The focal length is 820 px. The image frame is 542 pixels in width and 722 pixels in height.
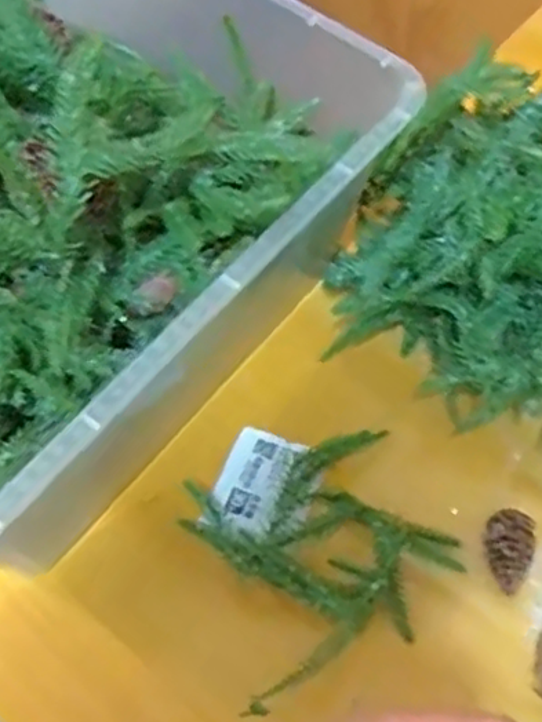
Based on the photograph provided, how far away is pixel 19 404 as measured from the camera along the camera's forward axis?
355mm

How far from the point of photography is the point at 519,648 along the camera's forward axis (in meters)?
0.365

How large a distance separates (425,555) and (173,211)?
0.194 metres

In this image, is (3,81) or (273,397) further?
(273,397)

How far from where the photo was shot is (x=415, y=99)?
373 mm

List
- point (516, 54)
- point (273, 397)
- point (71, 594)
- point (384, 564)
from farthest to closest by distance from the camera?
point (516, 54) → point (273, 397) → point (71, 594) → point (384, 564)

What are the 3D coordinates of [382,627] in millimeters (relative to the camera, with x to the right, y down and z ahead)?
(50, 119, 377)

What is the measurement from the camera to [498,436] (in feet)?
1.389

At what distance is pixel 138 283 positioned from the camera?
1.236 ft

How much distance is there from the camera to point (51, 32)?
0.393m

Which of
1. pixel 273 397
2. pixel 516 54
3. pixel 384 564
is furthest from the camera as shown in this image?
pixel 516 54

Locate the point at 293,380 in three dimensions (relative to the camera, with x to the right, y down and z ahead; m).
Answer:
(0.013, 0.011, 0.472)

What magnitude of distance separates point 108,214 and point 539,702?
0.275 meters

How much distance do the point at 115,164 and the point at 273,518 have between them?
0.586 ft

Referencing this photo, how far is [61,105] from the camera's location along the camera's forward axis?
0.302 meters

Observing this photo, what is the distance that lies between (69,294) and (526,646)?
247mm

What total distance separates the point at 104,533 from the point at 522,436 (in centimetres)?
21.4

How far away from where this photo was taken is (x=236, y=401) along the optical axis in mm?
456

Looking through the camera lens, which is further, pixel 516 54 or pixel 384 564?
pixel 516 54

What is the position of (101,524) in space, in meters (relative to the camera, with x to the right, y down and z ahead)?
(-0.083, 0.080, 0.416)

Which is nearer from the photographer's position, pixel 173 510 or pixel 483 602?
pixel 483 602

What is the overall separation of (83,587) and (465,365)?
213 millimetres

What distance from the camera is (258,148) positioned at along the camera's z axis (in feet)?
1.241
